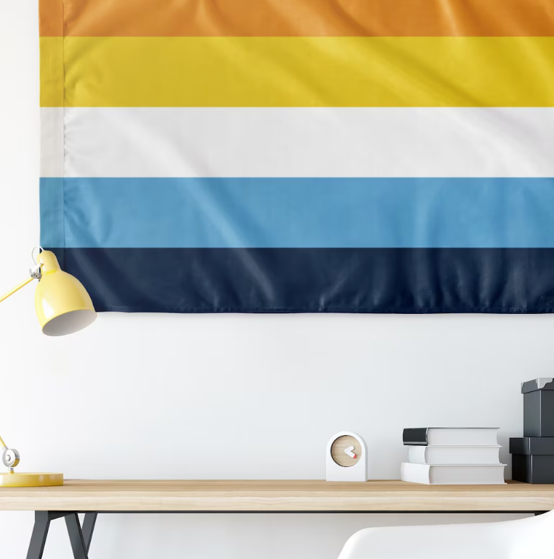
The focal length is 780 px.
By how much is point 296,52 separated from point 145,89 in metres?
0.40

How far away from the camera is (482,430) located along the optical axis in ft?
5.53

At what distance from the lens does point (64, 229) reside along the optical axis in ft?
6.67

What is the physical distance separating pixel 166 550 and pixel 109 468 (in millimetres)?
254

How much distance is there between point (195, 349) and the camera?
200 centimetres

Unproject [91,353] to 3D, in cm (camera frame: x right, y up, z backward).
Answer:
(-47, -19, -201)

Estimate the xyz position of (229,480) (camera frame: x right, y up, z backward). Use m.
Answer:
(-0.12, -0.50, -1.91)

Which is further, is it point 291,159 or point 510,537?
point 291,159

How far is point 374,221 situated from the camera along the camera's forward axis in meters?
1.98

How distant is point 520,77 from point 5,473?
5.11 feet

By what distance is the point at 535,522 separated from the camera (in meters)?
1.43

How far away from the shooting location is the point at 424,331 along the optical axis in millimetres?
1962

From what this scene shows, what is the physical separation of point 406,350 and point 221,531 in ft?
2.16

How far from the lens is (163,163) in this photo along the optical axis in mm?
2031

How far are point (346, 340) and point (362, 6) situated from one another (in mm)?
859

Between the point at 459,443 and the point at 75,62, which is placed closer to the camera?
the point at 459,443

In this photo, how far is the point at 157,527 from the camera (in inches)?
76.9

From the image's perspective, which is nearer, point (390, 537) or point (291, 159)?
point (390, 537)

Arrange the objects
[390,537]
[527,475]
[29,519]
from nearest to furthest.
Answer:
[390,537], [527,475], [29,519]

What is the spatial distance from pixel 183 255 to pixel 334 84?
1.92 ft

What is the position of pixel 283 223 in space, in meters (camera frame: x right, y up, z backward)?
(0.02, 0.14, -2.00)

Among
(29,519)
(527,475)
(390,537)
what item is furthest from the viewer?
(29,519)

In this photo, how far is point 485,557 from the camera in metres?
1.40
